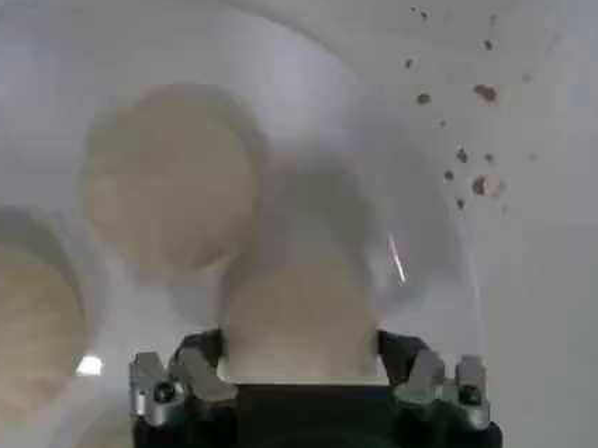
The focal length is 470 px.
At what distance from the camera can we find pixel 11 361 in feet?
0.63

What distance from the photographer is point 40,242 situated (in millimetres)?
213

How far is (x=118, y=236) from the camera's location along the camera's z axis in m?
0.22

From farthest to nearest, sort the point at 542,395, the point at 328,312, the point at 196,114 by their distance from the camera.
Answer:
the point at 542,395, the point at 196,114, the point at 328,312

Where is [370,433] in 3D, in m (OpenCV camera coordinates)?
(0.018, 0.054, 0.119)

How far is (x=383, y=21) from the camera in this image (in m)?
0.27

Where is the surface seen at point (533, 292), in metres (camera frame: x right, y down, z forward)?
(0.138, 0.041, 0.278)

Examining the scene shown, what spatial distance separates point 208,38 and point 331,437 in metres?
0.19

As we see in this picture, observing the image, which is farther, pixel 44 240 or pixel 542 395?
pixel 542 395

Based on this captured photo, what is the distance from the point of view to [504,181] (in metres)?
0.28

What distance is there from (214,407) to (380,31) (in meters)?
0.23

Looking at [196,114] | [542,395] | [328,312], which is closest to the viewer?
[328,312]

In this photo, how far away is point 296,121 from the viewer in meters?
0.24

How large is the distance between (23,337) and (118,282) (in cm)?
4.7

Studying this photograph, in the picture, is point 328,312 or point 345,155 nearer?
point 328,312

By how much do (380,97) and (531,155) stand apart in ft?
0.35

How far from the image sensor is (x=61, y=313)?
20.7 centimetres

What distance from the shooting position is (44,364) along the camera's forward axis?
0.20 metres

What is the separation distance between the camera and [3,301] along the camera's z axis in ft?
0.64

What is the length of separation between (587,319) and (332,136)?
0.19 m

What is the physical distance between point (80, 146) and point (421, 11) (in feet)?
0.66

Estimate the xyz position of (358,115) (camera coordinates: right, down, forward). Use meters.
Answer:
(0.030, -0.056, 0.247)

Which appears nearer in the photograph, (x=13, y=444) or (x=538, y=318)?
(x=13, y=444)
